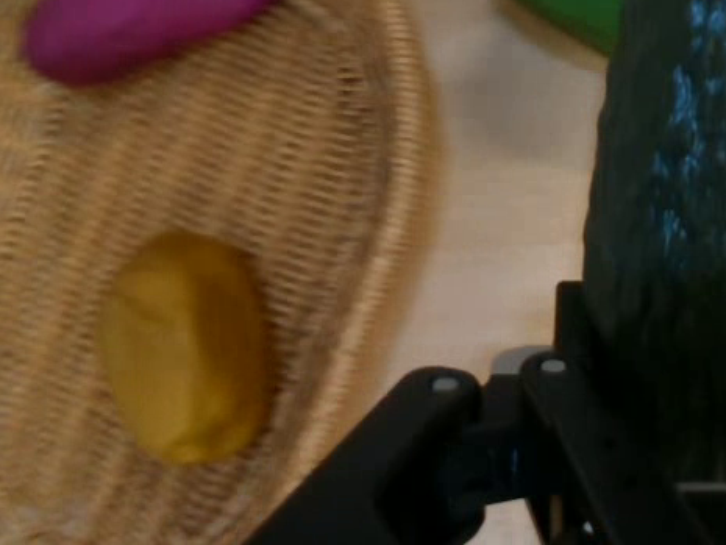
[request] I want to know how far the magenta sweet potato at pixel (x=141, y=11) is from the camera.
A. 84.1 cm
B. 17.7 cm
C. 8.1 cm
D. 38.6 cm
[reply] D.
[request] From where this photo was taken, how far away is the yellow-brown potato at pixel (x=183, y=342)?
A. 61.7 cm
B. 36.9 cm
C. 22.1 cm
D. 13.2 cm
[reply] B.
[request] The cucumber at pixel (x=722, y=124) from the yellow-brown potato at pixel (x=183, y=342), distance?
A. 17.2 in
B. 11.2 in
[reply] B.
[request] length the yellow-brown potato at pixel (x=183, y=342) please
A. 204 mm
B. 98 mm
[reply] B.
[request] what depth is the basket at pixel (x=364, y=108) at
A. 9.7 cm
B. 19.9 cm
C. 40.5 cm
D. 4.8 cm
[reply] C.
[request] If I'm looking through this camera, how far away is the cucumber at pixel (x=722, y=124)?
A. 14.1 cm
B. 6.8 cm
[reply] A.
